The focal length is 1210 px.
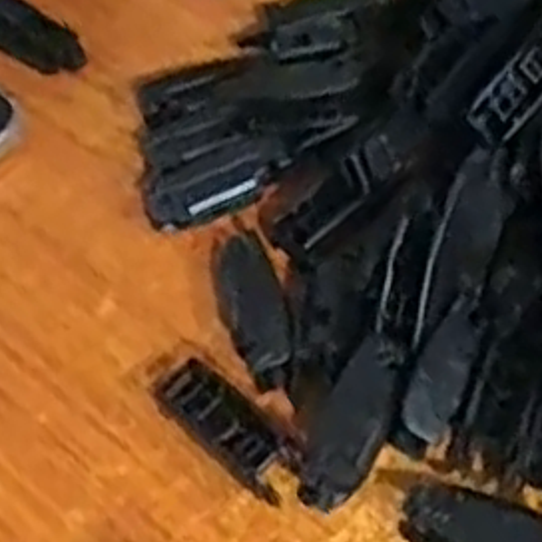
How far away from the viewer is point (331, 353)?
35.6cm

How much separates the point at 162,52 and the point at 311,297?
0.131 metres

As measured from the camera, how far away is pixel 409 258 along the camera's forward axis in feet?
1.173

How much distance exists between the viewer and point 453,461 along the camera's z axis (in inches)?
13.51

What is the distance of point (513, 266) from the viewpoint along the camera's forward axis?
1.149 feet

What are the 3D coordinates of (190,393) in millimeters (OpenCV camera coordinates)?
(-23, 34, 352)

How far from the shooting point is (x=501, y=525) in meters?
0.318

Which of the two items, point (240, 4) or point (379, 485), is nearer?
point (379, 485)

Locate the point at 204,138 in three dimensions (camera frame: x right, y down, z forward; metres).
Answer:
(-0.022, -0.044, 0.402)

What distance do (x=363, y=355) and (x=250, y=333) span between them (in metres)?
0.033

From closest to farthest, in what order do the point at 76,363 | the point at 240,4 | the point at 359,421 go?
the point at 359,421 < the point at 76,363 < the point at 240,4

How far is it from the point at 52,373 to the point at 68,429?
0.019m

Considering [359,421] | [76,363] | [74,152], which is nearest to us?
[359,421]

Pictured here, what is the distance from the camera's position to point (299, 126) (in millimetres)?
396

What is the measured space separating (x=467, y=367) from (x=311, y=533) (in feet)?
0.202

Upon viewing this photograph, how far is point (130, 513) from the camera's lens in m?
0.346

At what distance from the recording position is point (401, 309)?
1.165 feet

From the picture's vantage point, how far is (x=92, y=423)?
362 mm

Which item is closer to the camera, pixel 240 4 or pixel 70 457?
pixel 70 457

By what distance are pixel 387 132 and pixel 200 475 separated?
11.8 centimetres

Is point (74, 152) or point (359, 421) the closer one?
point (359, 421)

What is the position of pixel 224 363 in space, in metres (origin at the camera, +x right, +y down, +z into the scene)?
(-0.014, 0.027, 0.369)

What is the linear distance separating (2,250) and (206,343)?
0.258ft
